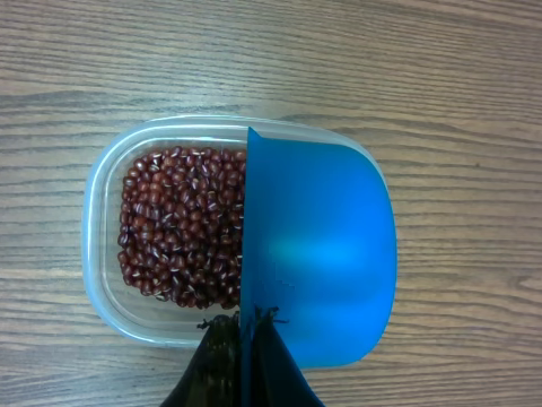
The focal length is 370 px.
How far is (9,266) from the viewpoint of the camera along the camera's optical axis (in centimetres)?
23.0

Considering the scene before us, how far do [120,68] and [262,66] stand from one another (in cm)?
9.6

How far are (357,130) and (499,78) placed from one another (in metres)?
0.128

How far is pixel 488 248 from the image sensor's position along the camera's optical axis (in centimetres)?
30.6

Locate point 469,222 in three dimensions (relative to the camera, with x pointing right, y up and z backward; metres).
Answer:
(0.158, -0.015, -0.300)

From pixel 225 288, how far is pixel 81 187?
0.390ft

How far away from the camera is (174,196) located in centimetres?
20.2

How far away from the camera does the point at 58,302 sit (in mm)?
238

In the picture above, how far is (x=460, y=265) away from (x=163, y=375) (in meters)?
0.244

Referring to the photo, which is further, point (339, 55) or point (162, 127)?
point (339, 55)

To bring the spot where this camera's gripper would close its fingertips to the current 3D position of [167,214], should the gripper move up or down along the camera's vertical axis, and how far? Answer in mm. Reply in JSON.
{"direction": "up", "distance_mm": 28}

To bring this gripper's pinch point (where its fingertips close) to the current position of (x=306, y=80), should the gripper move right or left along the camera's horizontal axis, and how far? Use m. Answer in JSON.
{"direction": "right", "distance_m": 0.030}

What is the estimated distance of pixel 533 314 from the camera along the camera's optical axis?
31.9 centimetres

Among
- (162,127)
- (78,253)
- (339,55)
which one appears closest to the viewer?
(162,127)

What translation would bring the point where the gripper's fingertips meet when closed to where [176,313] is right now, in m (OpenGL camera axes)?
(-0.049, -0.029, -0.113)

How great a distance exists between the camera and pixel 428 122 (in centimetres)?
28.7

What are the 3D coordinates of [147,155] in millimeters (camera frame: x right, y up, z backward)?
(-69, 27, -200)

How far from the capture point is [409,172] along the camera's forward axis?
0.286 meters

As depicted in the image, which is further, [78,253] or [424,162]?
[424,162]

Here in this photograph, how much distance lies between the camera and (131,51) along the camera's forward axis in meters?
0.238

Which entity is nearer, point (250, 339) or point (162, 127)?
point (250, 339)

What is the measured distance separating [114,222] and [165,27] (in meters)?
0.138

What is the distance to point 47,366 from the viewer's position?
0.239 meters

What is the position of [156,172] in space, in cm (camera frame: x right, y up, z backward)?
(-6.4, 1.7, -20.2)

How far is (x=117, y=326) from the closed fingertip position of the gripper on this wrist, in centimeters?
11.1

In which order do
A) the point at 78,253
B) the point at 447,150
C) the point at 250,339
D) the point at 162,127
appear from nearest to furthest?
the point at 250,339 → the point at 162,127 → the point at 78,253 → the point at 447,150

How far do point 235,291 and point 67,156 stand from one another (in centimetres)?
14.1
